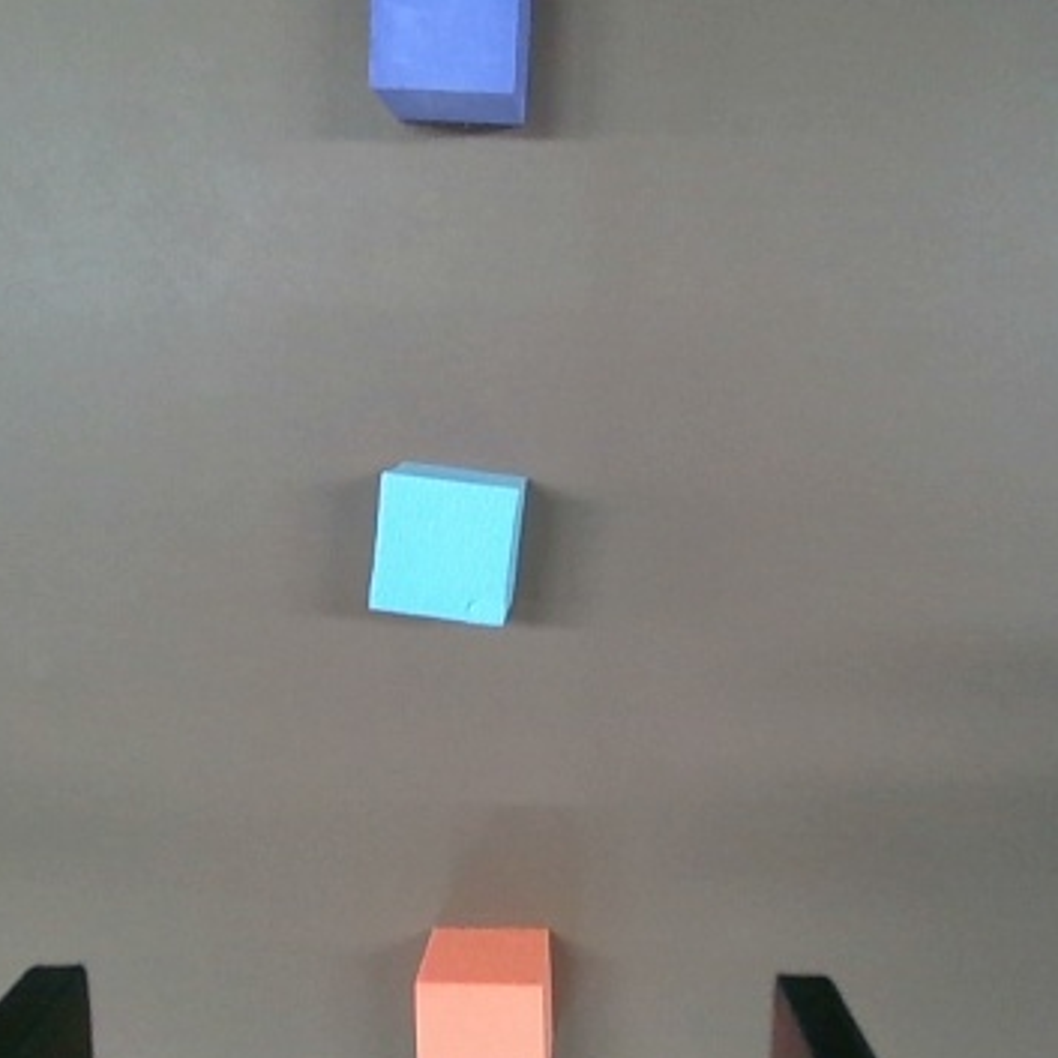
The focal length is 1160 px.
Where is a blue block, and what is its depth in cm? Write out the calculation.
Pixel: (451, 543)
Edge pixels: (439, 619), (456, 470)
Span in pixels = sqrt((456 - 439)^2 + (619 - 470)^2) = 150 px
Actual span ≈ 6.3 cm
Depth = focal length * actual span / span in pixels = 1160 * 6.3 / 150 = 48.7 cm
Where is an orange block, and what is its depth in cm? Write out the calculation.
Pixel: (481, 1017)
Edge pixels: (415, 1017), (552, 1017)
Span in pixels = 552 - 415 = 137 px
Actual span ≈ 6.4 cm
Depth = focal length * actual span / span in pixels = 1160 * 6.4 / 137 = 54.2 cm
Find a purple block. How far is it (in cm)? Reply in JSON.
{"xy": [451, 28], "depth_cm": 45.9}
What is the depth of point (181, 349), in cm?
54.2
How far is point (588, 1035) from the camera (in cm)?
59.1
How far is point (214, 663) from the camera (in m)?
0.568
